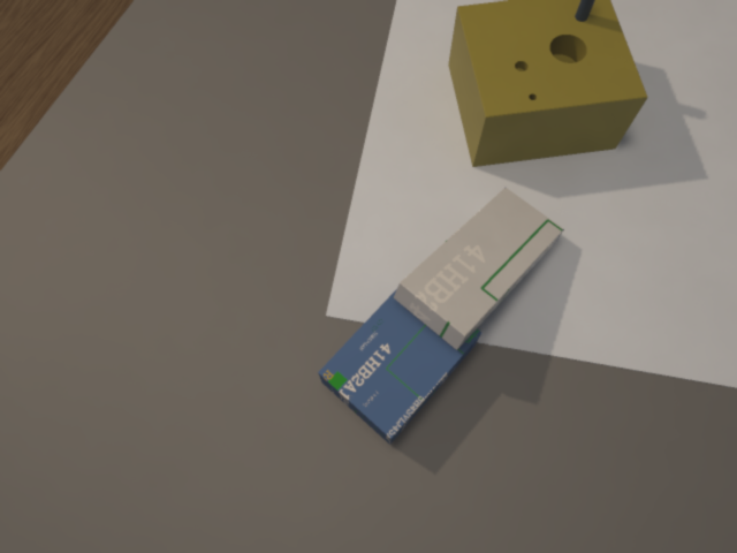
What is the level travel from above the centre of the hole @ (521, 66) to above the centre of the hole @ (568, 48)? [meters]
0.034 metres.
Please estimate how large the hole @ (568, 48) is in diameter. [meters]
0.023 metres.
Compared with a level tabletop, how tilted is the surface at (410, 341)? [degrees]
0 degrees.
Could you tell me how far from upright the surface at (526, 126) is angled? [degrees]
0 degrees.
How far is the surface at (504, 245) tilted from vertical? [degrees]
73 degrees.
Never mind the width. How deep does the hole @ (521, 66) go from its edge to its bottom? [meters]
0.007 metres.
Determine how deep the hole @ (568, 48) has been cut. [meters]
0.018 metres.
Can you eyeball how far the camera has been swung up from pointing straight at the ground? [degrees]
22 degrees.
